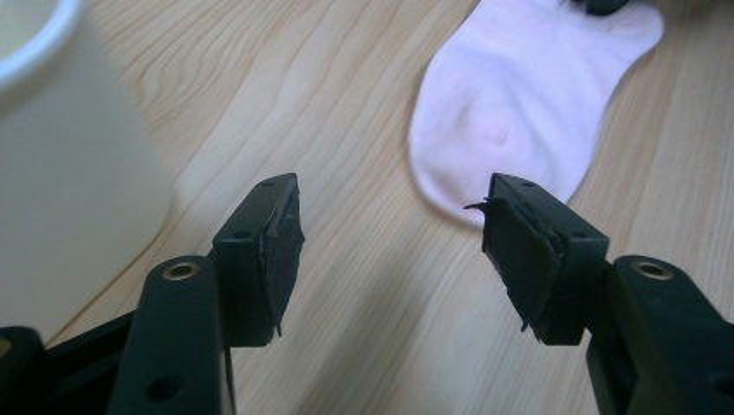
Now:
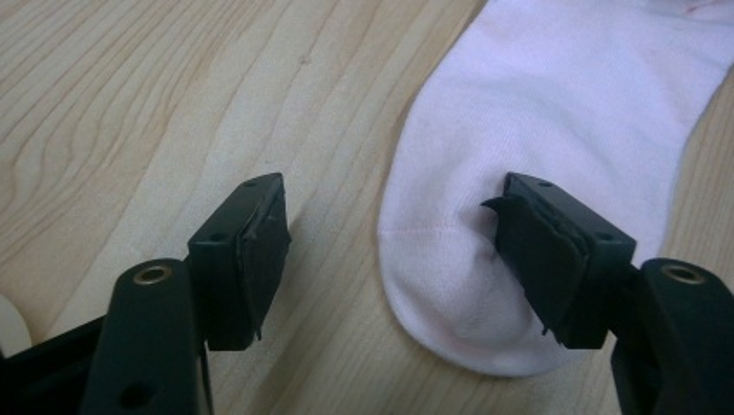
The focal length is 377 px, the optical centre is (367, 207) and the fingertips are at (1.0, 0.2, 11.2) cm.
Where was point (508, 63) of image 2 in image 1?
[491, 46]
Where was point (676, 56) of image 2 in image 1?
[598, 55]
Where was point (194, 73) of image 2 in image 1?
[269, 34]
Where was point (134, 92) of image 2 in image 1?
[225, 42]
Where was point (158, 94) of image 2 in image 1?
[243, 44]
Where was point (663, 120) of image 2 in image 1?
[591, 92]
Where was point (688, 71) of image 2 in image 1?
[606, 65]
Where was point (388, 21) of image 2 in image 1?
[407, 16]
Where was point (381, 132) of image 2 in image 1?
[403, 84]
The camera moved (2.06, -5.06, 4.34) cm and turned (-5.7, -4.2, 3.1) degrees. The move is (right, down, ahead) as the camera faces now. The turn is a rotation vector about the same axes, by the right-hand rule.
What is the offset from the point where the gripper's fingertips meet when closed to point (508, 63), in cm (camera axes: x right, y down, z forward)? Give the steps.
In image 1: (491, 46)
Lens distortion: small
Corrected for the turn = (491, 46) rotated by (5.7, 4.2, -3.1) degrees = (519, -14)
Parallax in y = -14 − 63 = -77 px
Pixels from centre = -14 − 207 = -221 px
Depth = (focal length × move down − pixels from centre × move ahead) ÷ parallax = (377 × (-5.06) − (-221) × 4.34) ÷ (-77) = (-1907.62 − (-959.14)) ÷ (-77) = -948.48 ÷ (-77) = 12.3 cm
Right of the camera = (x − centre x) × depth ÷ focal length = (508 − 367) × 12.3 ÷ 377 = 4.6 cm
Down from the camera = (y − centre y) × depth ÷ focal length = (63 − 207) × 12.3 ÷ 377 = -4.7 cm
Offset = (right, down, depth) − fingertips = (4.6, -4.7, 12.3) − (1.0, 0.2, 11.2) = (3.6, -4.9, 1.1) cm
Is that point where the fingertips would close? no
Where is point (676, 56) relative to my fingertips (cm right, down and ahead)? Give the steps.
In image 1: (598, 55)
Lens distortion: small
Corrected for the turn = (598, 55) rotated by (5.7, 4.2, -3.1) degrees = (640, -14)
Parallax in y = -14 − 56 = -70 px
Pixels from centre = -14 − 207 = -221 px
Depth = (focal length × move down − pixels from centre × move ahead) ÷ parallax = (377 × (-5.06) − (-221) × 4.34) ÷ (-70) = (-1907.62 − (-959.14)) ÷ (-70) = -948.48 ÷ (-70) = 13.5 cm
Right of the camera ≈ 11.2 cm
Down from the camera ≈ -5.5 cm
Offset = (right, down, depth) − fingertips = (11.2, -5.5, 13.5) − (1.0, 0.2, 11.2) = (10.2, -5.7, 2.3) cm
Is that point where the fingertips would close? no
